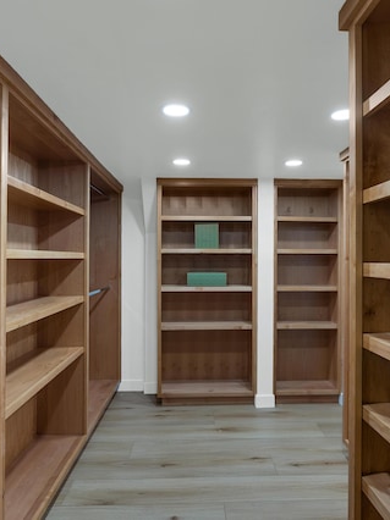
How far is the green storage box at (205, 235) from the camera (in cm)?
383.8
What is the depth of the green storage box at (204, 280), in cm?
383.6
